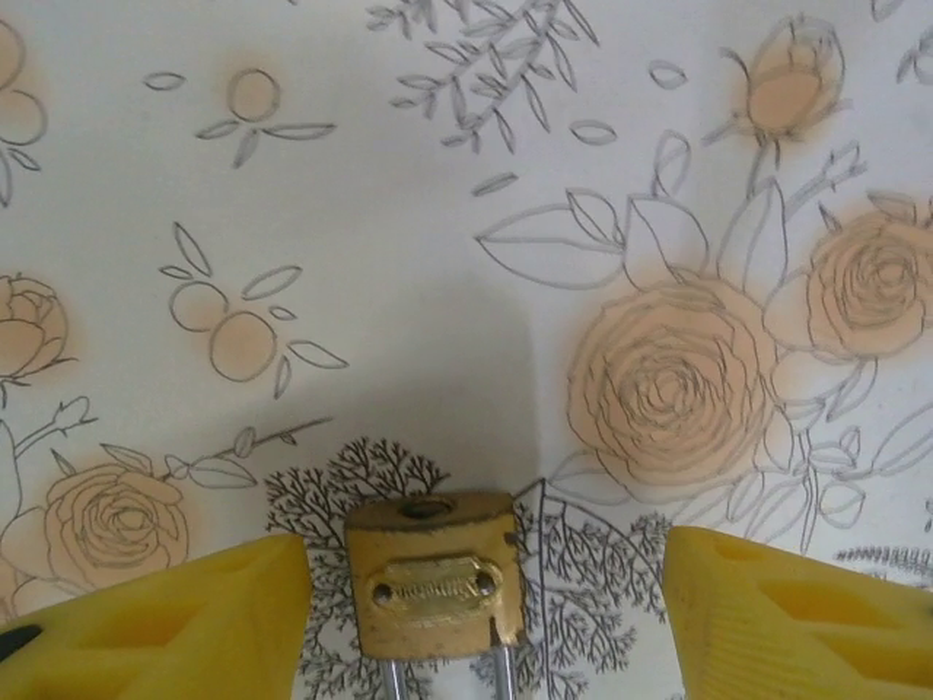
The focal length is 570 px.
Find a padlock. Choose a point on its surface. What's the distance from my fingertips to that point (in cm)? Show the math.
Where the fingertips would meet: pixel (482, 558), depth ≈ 9.4 cm
Padlock: pixel (435, 575), depth ≈ 9.6 cm
Ahead = object depth - fingertip depth = 9.6 - 9.4 = 0.2 cm
Right of the fingertips ≈ -0.8 cm
Down from the fingertips ≈ 0.4 cm
Distance = √(ahead² + right² + down²) = √(0.2² + (-0.8)² + 0.4²) = 0.9 cm
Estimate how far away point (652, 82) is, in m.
0.096
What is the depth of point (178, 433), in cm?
10.2
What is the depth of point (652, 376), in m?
0.104
